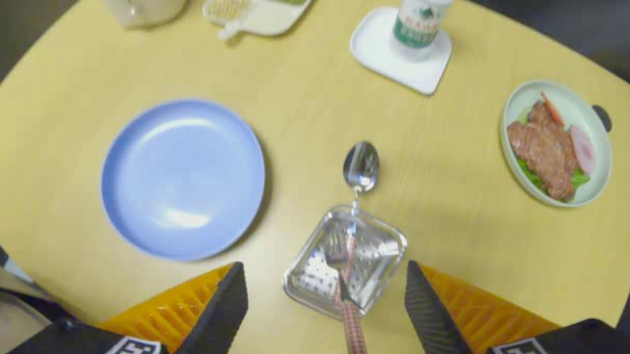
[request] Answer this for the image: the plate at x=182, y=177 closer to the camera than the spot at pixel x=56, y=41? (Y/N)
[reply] Y
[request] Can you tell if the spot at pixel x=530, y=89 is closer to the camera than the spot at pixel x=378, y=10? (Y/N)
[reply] Y
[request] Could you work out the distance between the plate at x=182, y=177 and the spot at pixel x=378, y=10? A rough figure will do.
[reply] 39 cm
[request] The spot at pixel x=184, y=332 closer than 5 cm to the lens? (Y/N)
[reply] N
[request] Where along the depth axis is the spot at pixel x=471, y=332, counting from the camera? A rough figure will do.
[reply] 9 cm
